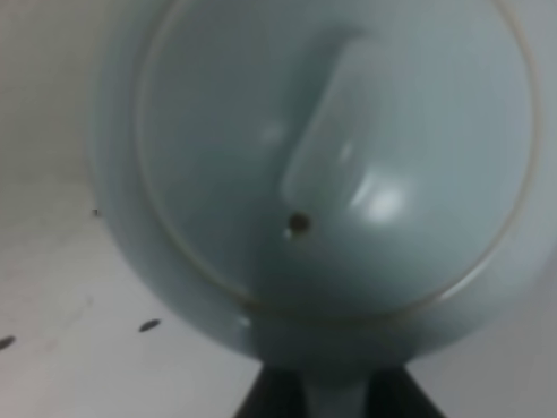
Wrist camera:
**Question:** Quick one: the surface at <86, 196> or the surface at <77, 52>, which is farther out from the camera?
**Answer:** Depth comparison of the surface at <77, 52> and the surface at <86, 196>: the farther is the surface at <86, 196>.

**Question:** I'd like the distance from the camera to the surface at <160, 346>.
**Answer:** The surface at <160, 346> lies at roughly 0.346 m from the camera.

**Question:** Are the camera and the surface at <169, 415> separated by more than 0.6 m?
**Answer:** no

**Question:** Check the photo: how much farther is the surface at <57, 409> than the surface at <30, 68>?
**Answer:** Relative to the camera, the surface at <57, 409> is deeper than the surface at <30, 68> by 0.148 m.

